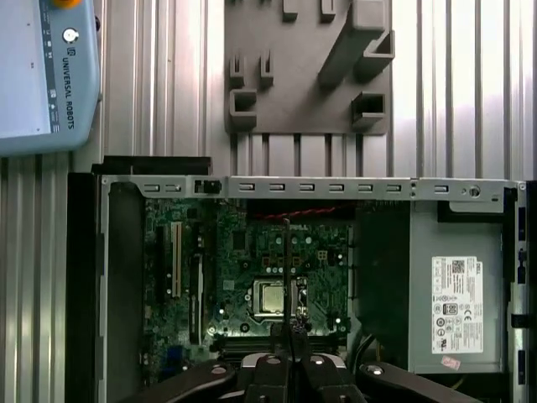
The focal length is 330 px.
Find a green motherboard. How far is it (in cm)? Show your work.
Position in the image: (234, 251)
Endpoints: (144, 292), (347, 292)
Apparent size = 347 − 144 = 203 px
Actual size ≈ 24.3 cm
Distance = focal length × actual size ÷ apparent size = 330 × 24.3 ÷ 203 = 39.5 cm
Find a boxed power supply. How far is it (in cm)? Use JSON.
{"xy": [458, 285], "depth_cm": 26.5}
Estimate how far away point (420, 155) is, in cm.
42.5
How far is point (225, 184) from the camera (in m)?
0.243
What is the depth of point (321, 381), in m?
0.101
